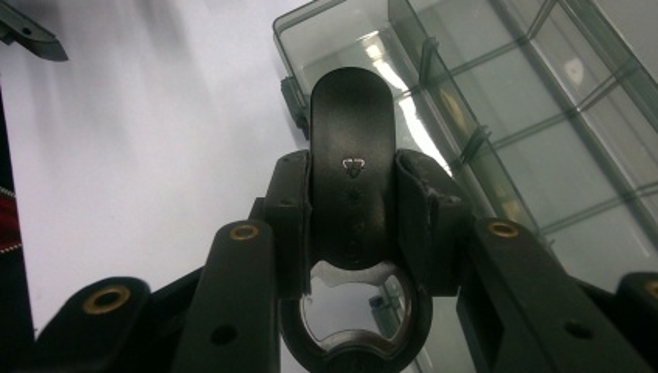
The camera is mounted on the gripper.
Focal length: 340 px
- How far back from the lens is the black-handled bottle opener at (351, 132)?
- approx. 9.3 centimeters
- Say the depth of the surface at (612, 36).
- approx. 14.3 centimeters
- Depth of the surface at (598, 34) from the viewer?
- approx. 15.1 centimeters
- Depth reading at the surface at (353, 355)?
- approx. 8.7 centimeters
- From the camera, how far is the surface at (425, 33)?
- approx. 16.2 centimeters
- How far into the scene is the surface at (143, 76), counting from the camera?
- approx. 23.6 centimeters
